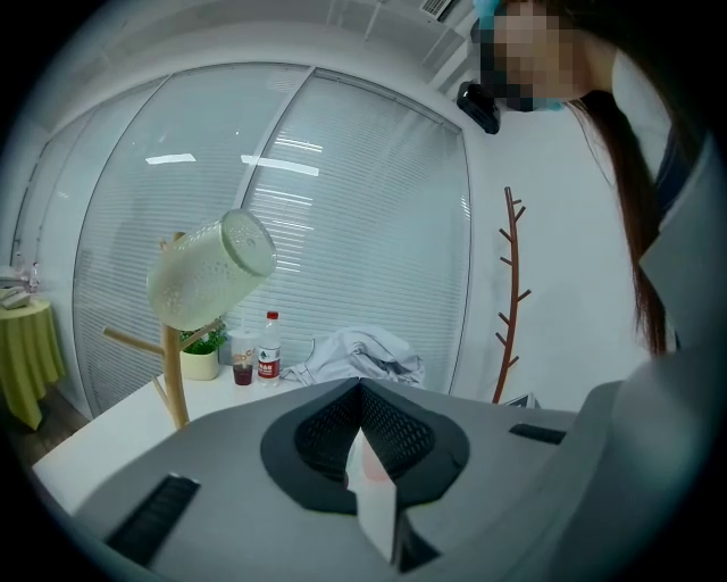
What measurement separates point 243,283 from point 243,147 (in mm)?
798

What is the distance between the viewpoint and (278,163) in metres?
0.542

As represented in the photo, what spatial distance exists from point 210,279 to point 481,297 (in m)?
1.059

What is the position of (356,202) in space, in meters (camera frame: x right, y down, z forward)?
(-0.025, -0.346, 0.636)

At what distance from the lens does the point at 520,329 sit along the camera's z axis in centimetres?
68.3

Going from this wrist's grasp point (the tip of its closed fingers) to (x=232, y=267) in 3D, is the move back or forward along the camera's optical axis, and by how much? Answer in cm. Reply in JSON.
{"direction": "back", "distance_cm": 2.1}

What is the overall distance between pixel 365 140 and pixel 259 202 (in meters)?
0.555

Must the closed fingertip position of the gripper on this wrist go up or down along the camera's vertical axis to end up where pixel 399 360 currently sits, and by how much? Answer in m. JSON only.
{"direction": "down", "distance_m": 0.157}

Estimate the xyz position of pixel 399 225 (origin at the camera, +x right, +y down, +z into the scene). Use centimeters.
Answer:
(15.6, -27.4, 69.3)

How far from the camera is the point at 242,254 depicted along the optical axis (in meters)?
0.093

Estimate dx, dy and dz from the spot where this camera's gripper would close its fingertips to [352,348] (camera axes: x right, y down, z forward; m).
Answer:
(-0.034, 0.105, 0.340)

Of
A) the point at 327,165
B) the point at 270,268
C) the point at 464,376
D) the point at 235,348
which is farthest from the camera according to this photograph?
the point at 464,376

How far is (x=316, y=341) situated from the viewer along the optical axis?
55.5cm

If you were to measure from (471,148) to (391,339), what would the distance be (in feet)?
4.442

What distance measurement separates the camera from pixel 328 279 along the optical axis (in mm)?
606

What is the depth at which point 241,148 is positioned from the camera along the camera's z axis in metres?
0.484

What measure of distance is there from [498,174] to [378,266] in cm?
113.8

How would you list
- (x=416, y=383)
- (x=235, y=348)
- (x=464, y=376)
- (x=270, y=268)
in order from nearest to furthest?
(x=270, y=268) → (x=235, y=348) → (x=416, y=383) → (x=464, y=376)

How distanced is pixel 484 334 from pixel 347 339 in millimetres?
840

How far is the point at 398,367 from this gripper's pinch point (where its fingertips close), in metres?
0.451

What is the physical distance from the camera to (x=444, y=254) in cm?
76.8

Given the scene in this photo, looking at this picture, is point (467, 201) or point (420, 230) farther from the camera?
point (467, 201)

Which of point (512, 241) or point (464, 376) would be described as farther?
point (464, 376)

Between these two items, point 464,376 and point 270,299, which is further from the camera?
point 464,376

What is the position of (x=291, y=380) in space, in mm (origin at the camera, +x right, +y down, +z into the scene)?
(-227, 289, 490)

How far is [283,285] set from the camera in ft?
1.837

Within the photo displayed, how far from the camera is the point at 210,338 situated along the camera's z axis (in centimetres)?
38.9
